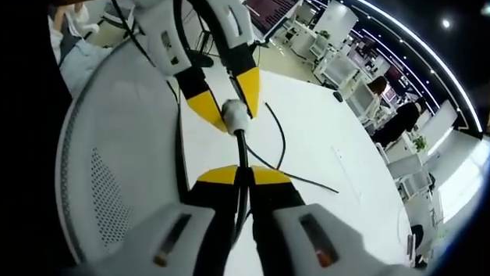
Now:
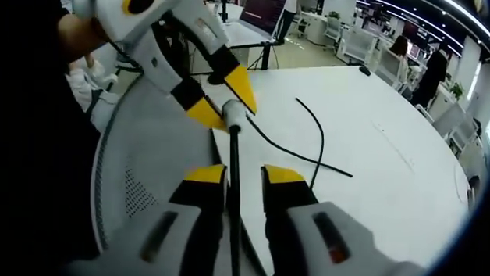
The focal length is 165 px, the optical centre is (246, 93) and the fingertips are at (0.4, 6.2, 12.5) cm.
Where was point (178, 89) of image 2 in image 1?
[183, 74]
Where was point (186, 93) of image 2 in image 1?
[192, 82]
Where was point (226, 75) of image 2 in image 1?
[239, 74]
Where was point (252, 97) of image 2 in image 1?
[255, 102]
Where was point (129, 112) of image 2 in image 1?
[107, 79]
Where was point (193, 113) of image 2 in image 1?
[194, 104]
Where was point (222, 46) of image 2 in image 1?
[243, 43]
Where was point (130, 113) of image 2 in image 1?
[108, 80]
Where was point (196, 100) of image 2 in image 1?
[200, 91]
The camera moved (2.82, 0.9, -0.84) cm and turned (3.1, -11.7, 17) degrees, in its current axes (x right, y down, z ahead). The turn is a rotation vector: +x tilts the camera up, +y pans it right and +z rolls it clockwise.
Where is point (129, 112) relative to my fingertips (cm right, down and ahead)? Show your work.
Match in image 1: (107, 79)
Lens distortion: too large to triangulate
Depth by eye ~ 17.0 cm
Right of the camera ~ -14.8 cm
Down from the camera ~ 2.4 cm
Offset = (right, down, depth) - fingertips = (-14.8, 2.4, 17.0) - (0.4, 6.2, 12.5) = (-15.2, -3.8, 4.5) cm
If I closed now, would that point be between the fingertips? no
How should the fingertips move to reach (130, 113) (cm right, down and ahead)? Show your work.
Match in image 1: (108, 80)
Lens distortion: too large to triangulate
Depth by eye ~ 17.1 cm
Right of the camera ~ -14.7 cm
Down from the camera ~ 2.5 cm
Offset = (right, down, depth) - fingertips = (-14.7, 2.5, 17.1) - (0.4, 6.2, 12.5) = (-15.1, -3.7, 4.6) cm
If I closed now, would that point be between the fingertips? no
